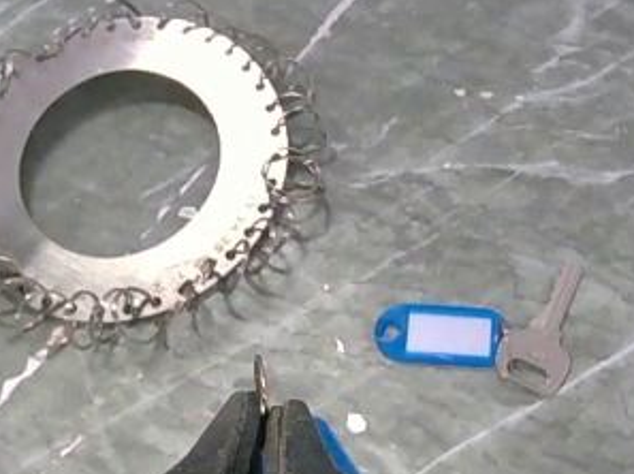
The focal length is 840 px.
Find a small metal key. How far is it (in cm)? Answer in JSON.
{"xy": [534, 361], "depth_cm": 29.3}
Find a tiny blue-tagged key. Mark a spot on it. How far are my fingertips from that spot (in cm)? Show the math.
Where the fingertips would meet: at (284, 407), depth ~ 14.9 cm
Tiny blue-tagged key: at (417, 334), depth ~ 30.4 cm
Ahead = object depth - fingertip depth = 30.4 - 14.9 = 15.5 cm
Right of the fingertips ~ 4.5 cm
Down from the fingertips ~ -0.9 cm
Total distance = sqrt(ahead**2 + right**2 + down**2) = sqrt(15.5**2 + 4.5**2 + (-0.9)**2) = 16.2 cm
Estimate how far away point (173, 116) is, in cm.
36.3
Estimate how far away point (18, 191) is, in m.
0.348
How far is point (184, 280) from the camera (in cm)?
32.5
